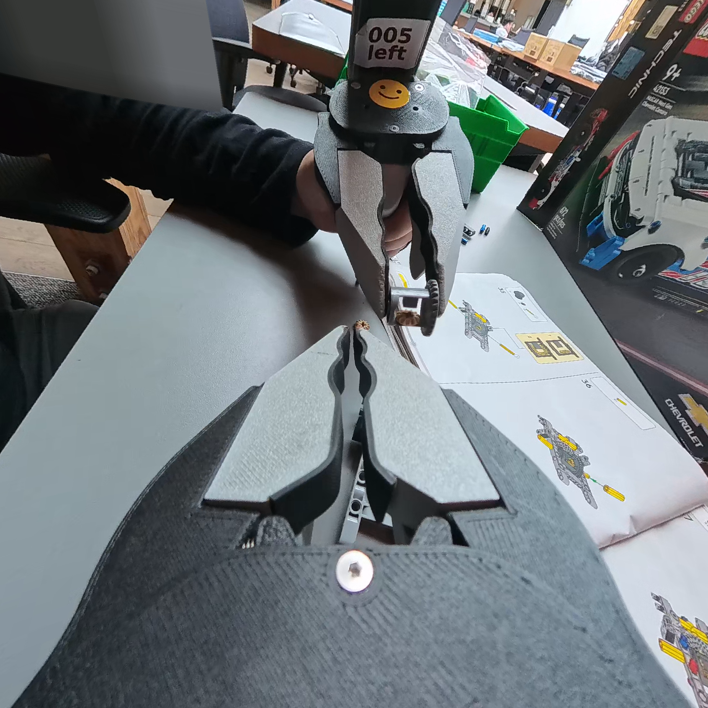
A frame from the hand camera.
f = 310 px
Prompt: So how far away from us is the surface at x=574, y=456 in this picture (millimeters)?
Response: About 221 millimeters from the camera.

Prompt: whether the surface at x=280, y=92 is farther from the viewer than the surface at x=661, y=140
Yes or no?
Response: Yes

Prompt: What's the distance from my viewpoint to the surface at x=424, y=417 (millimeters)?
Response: About 85 millimeters.

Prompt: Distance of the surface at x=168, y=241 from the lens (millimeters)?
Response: That's 270 millimeters.

